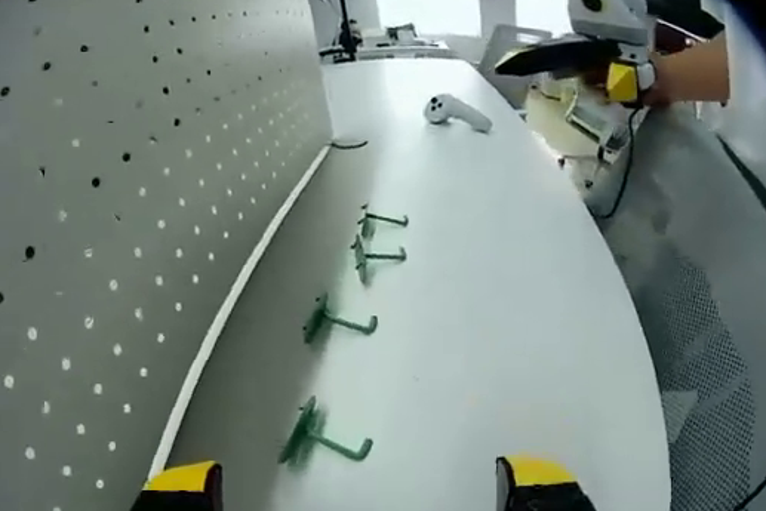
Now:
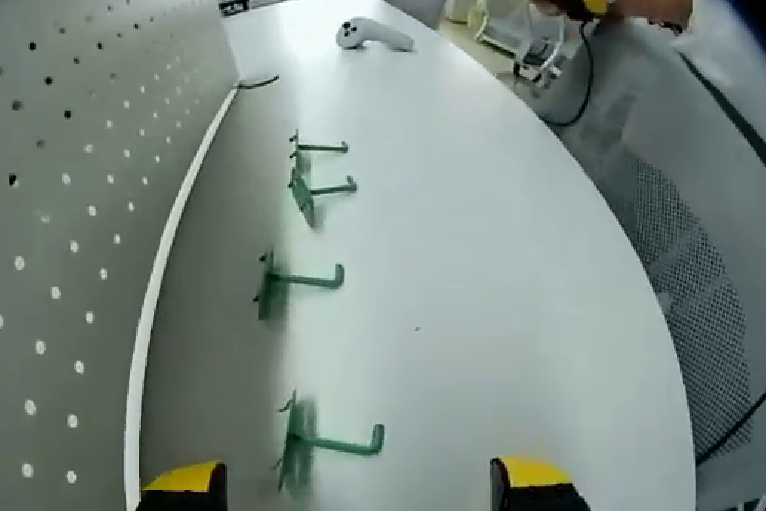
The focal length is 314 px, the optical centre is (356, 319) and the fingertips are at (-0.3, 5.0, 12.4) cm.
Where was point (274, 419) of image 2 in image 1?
[293, 413]
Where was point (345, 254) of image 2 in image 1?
[384, 309]
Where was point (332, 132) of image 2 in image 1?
[400, 205]
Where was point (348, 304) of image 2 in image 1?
[375, 347]
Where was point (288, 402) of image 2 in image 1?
[306, 403]
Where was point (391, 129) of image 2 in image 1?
[450, 210]
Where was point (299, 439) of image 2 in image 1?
[306, 433]
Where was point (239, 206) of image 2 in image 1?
[310, 254]
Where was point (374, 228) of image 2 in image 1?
[414, 292]
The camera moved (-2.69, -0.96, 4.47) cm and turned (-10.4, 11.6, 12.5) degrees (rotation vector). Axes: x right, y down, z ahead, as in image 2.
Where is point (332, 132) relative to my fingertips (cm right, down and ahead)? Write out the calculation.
Same point in image 1: (400, 205)
Lens distortion: too large to triangulate
Depth by eye ≈ 23.8 cm
Right of the camera ≈ -2.1 cm
Down from the camera ≈ -16.2 cm
Offset = (right, down, depth) − fingertips = (-2.1, -16.2, 23.8) − (-0.3, 5.0, 12.4) = (-1.8, -21.2, 11.4) cm
Between the fingers? no
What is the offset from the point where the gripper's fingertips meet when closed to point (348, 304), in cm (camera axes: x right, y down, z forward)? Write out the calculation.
Same point in image 1: (375, 347)
Lens distortion: small
Corrected for the turn = (375, 347) rotated by (10.4, -11.6, -12.5) degrees = (311, 292)
Shift in x = 311 − 348 = -37 px
Pixels from centre = 311 − 356 = -45 px
Depth = (focal length × move right − pixels from centre × move ahead) / shift = (314 × (-2.69) − (-45) × 4.47) / (-37) = (-844.66 − (-201.15)) / (-37) = -643.51 / (-37) = 17.4 cm
Right of the camera = (x − centre x) × depth / focal length = (348 − 356) × 17.4 / 314 = -0.4 cm
Down from the camera = (y − centre y) × depth / focal length = (304 − 319) × 17.4 / 314 = -0.8 cm
Offset = (right, down, depth) − fingertips = (-0.4, -0.8, 17.4) − (-0.3, 5.0, 12.4) = (-0.1, -5.8, 5.0) cm
Between the fingers? no
